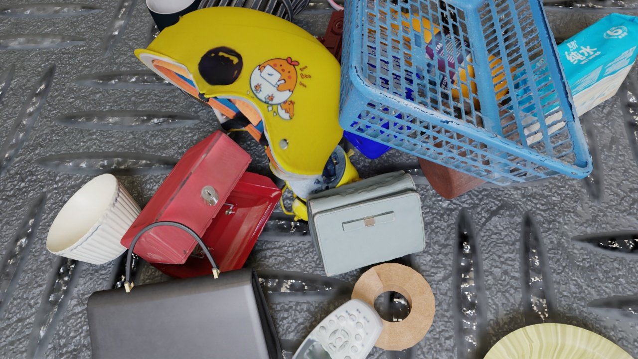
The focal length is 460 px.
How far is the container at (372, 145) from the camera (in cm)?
61.2
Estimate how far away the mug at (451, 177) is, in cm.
58.4
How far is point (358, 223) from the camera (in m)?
0.512
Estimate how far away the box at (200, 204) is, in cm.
54.9
